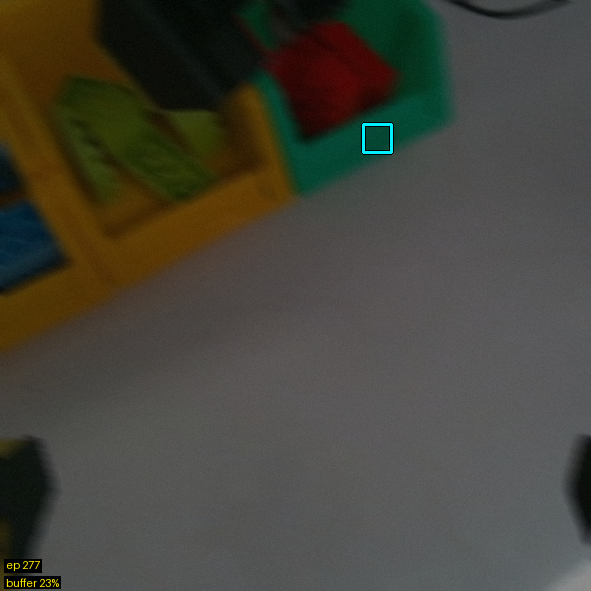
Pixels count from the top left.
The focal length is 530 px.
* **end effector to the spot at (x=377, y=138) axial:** 0.269 m.
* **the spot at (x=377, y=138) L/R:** Right.
